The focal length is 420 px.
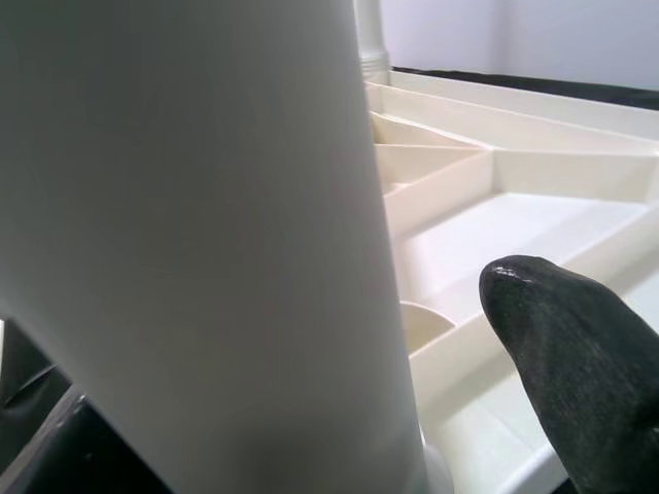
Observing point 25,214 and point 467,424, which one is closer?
point 25,214

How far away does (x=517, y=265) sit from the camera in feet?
0.284

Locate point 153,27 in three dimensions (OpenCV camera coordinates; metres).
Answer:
(-0.019, -0.023, 0.046)

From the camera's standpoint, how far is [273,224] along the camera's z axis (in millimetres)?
61

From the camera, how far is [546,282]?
7.5 cm

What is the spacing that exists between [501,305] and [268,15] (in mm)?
66

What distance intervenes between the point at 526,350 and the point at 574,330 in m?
0.012

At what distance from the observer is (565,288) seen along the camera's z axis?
71 mm

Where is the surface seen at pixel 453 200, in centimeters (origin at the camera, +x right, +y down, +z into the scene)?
(9.0, -2.8, 29.9)

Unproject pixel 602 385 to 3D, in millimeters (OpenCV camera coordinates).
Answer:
(41, 21, 61)

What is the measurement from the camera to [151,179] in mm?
51

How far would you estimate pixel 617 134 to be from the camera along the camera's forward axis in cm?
29.0

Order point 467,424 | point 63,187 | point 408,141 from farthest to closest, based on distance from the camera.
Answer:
point 408,141 > point 467,424 > point 63,187

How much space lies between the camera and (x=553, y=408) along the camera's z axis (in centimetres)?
6.9

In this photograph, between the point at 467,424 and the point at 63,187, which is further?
the point at 467,424

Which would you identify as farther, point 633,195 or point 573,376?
point 633,195

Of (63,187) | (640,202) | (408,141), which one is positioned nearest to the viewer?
(63,187)

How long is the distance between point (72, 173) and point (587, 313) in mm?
75

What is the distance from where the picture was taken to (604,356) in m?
0.061

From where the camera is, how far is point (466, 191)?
0.995ft

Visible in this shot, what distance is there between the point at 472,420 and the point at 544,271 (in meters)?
0.094

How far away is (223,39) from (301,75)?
0.012m

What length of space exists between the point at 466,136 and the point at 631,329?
14.08 inches
